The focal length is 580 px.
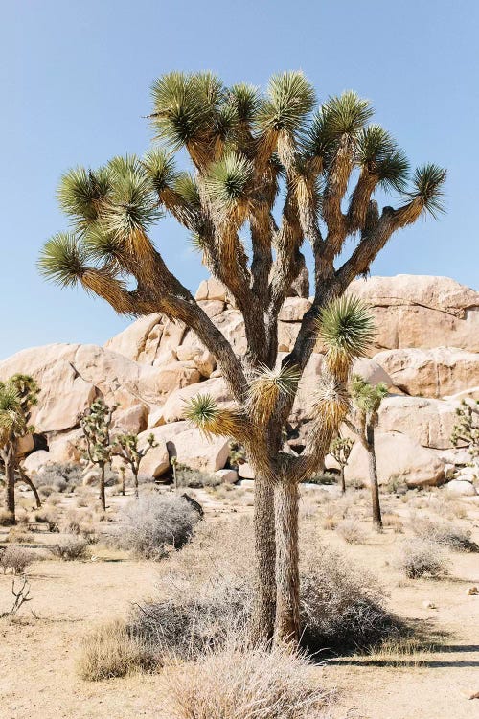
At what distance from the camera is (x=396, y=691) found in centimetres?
541

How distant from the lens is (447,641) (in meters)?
7.16

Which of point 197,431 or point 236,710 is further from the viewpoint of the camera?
point 197,431

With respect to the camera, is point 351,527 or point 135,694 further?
point 351,527

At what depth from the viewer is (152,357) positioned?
4494 cm

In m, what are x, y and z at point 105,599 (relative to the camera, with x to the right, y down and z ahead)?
(-2.17, 3.90, 9.38)

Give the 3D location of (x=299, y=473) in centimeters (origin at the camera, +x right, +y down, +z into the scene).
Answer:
(63, 120, 608)

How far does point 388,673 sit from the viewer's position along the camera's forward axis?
595 cm

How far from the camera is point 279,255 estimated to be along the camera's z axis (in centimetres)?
724

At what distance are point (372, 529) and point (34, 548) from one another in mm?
9425

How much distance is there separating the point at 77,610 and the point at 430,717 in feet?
18.8

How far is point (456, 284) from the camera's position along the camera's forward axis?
4228 cm

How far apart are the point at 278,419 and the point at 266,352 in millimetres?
849

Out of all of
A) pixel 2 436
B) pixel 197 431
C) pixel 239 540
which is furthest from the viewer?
pixel 197 431

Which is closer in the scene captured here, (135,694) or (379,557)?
(135,694)

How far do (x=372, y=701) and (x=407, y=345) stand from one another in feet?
124

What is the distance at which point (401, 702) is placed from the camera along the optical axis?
16.9 ft

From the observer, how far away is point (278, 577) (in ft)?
19.8

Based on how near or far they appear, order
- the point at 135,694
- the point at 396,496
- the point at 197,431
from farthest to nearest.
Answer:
the point at 197,431 > the point at 396,496 > the point at 135,694

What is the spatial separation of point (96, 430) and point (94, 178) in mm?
17432

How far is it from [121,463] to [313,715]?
103 feet

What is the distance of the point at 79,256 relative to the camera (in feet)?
21.3

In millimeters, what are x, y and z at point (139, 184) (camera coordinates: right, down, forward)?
(-1110, -1939, 6391)
